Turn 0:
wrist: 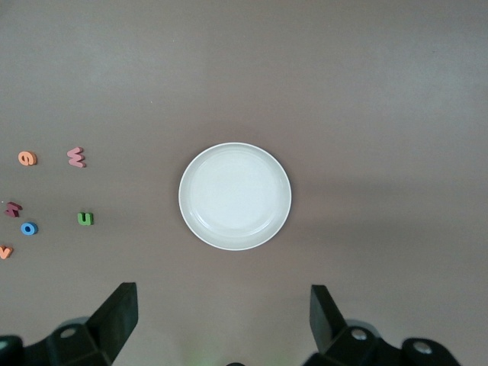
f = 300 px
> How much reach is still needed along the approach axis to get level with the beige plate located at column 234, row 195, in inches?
about 14.8 inches
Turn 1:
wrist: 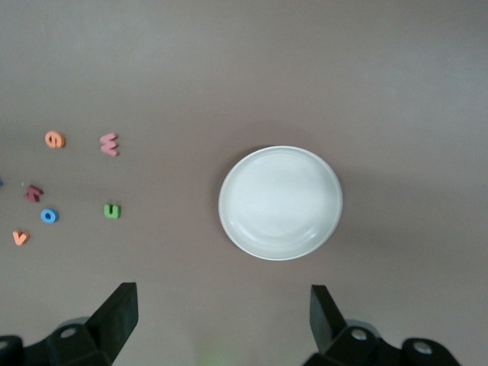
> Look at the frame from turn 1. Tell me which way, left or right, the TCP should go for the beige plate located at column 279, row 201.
right
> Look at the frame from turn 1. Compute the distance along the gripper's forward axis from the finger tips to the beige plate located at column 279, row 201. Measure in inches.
about 13.1 inches
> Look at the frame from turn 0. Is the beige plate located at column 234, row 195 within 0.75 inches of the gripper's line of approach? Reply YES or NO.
YES
